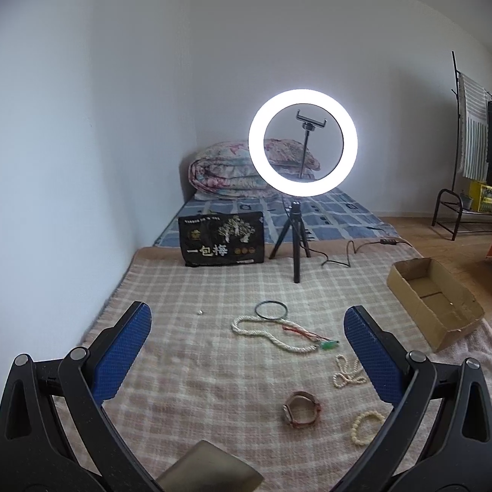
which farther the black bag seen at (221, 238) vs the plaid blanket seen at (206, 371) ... the black bag
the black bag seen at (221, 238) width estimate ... 5.7 in
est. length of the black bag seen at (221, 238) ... 9.3 in
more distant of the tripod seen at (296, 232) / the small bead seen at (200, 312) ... the tripod
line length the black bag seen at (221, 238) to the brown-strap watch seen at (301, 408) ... 18.4 in
